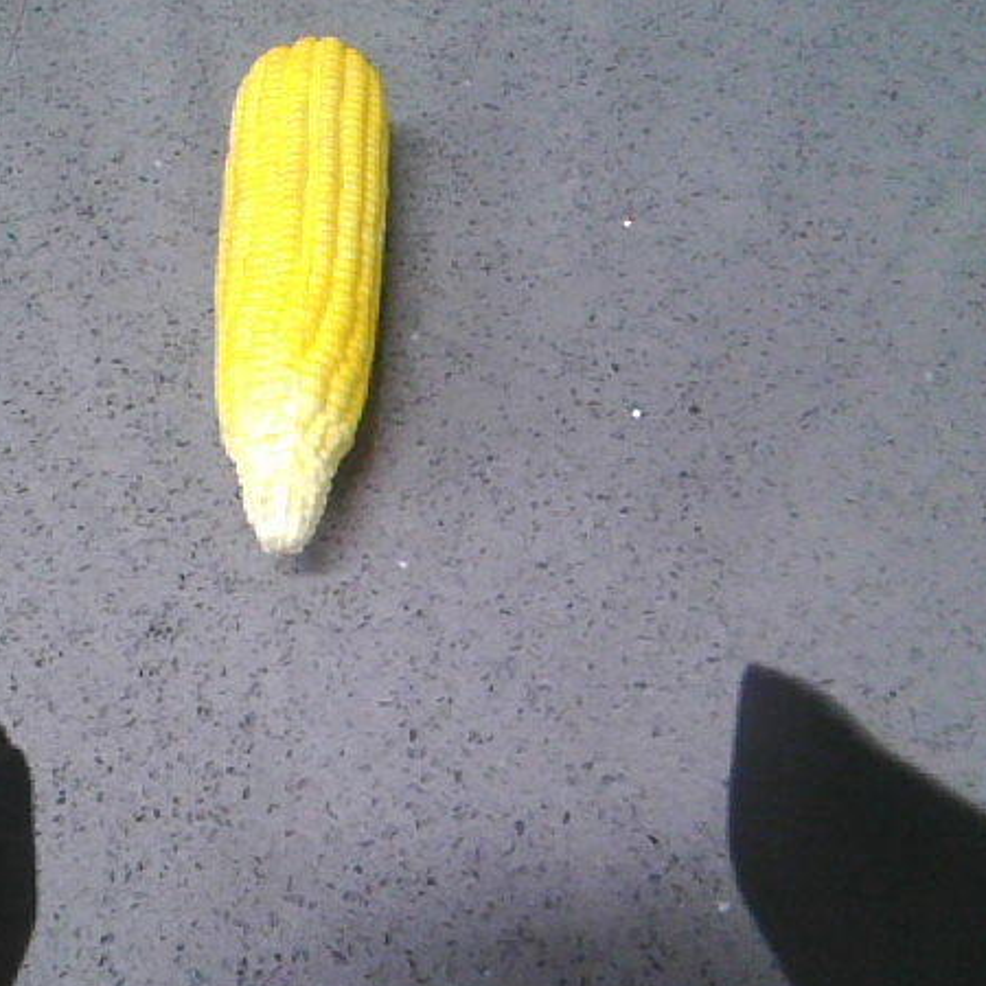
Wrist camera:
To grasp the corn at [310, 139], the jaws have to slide left.
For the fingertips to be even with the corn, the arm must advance twenty-four centimetres.
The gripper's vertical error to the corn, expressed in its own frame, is six centimetres up.
